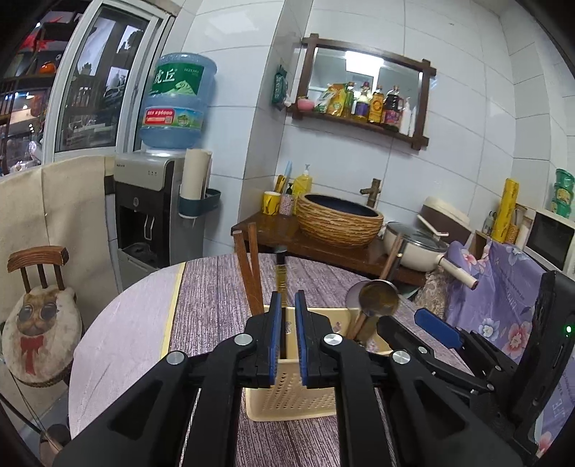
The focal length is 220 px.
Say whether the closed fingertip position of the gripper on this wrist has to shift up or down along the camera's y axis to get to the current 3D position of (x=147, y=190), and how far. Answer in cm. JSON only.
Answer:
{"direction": "up", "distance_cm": 20.6}

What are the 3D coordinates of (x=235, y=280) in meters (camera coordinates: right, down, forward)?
(-0.122, 0.091, 0.502)

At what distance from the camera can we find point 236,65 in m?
0.67

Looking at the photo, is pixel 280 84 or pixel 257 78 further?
pixel 280 84

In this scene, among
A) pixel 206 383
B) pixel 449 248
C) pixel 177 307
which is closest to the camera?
pixel 206 383

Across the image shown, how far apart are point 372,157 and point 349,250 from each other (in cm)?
55.3

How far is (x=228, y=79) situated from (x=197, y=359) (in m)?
0.97

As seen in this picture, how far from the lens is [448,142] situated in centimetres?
88.4

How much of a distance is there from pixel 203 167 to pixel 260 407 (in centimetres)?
66.2

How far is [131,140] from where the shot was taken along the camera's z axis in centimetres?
70.6

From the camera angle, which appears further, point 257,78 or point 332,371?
point 257,78

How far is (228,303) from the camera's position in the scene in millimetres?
416

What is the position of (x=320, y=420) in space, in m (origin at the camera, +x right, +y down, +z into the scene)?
(0.044, 0.240, 0.222)

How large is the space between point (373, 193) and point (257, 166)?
568 millimetres

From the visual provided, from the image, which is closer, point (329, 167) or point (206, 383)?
point (206, 383)

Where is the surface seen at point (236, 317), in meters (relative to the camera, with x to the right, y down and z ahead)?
(-0.096, 0.142, 0.387)

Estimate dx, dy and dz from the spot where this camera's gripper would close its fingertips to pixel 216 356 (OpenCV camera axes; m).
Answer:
(-0.025, 0.006, -0.063)

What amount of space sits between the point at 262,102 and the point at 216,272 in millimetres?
677

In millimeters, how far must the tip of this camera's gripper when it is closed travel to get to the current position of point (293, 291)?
384

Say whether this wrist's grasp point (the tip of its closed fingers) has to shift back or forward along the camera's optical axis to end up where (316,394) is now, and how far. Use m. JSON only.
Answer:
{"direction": "forward", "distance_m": 0.057}

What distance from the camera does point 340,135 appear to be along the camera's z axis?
1038 mm

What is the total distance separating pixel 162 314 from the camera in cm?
34.2

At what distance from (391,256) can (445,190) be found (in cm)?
108.8

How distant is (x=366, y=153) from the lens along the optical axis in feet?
3.39

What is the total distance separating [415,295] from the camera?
29.37 inches

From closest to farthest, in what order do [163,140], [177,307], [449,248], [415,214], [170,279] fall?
[177,307]
[170,279]
[163,140]
[449,248]
[415,214]

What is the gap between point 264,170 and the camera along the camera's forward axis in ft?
3.32
